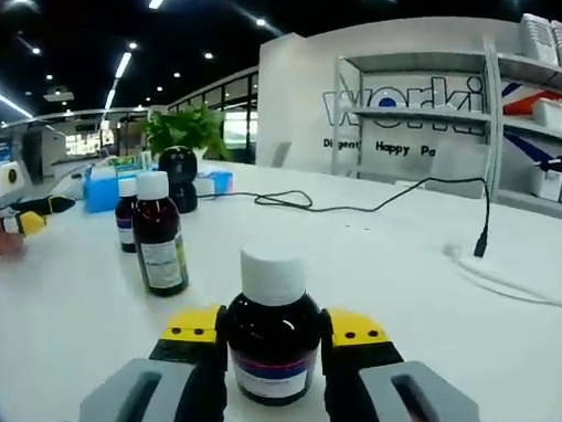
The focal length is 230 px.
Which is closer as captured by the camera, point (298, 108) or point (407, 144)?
point (407, 144)

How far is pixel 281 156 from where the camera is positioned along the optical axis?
2318 millimetres

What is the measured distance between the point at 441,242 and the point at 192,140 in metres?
0.797

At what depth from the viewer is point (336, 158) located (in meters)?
2.206

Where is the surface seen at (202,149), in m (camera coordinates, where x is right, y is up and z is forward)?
(-0.299, 0.230, 0.832)

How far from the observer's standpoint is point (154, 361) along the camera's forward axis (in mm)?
57

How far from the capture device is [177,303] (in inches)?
7.55

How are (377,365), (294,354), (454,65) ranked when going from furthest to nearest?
1. (454,65)
2. (294,354)
3. (377,365)

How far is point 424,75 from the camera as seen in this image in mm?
1802

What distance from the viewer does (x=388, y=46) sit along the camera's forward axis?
77.93 inches

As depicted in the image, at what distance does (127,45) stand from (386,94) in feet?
13.728

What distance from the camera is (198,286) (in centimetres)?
22.2

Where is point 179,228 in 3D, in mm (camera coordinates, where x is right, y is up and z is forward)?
(-91, -16, 197)

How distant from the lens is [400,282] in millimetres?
224

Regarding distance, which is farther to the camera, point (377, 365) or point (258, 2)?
point (258, 2)

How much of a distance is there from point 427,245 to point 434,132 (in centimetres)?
226.5

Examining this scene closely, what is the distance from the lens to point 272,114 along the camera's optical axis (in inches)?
125.93

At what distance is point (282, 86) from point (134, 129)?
16.280 feet

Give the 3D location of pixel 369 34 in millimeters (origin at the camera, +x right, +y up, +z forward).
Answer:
(1076, 2113, 2079)

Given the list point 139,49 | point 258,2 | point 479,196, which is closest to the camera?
point 479,196

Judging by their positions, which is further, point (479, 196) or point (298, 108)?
point (298, 108)

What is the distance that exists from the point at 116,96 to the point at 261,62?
4856mm

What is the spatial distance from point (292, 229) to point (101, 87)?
6.814 m
